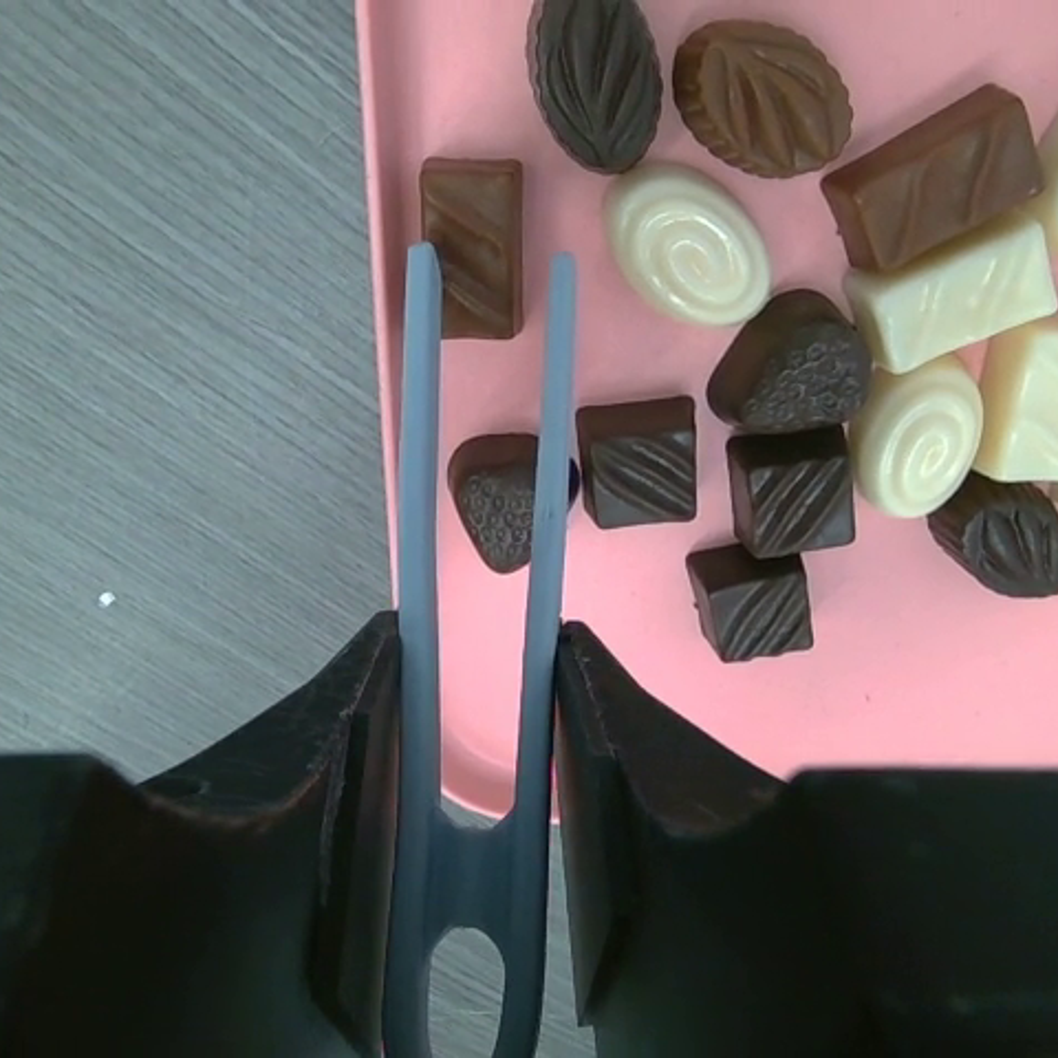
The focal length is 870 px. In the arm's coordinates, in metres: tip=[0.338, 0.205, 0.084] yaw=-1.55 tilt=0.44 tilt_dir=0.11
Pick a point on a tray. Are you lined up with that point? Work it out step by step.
Tray: pixel (929, 671)
Where the gripper would land: (494, 526)
Offset right in the picture ≈ 0.112 m
Offset up in the picture ≈ -0.047 m
Picture right, in the arm's axes = (cos(yaw), sin(yaw)) = (cos(-1.55), sin(-1.55)) = (0.021, -1.000)
Picture up, in the arm's axes = (-sin(yaw), cos(yaw)) = (1.000, 0.021)
Move = offset right × picture right + offset up × picture up = 0.112 × (0.021, -1.000) + (-0.047) × (1.000, 0.021) = (-0.045, -0.113) m
New position = tip + move = (0.338, 0.205) + (-0.045, -0.113) = (0.293, 0.092) m
Distance to move = √((-0.045)² + (-0.113)²) = 0.122 m
Lined up (within 0.02 m)? 0.122 ≥ 0.02, so no
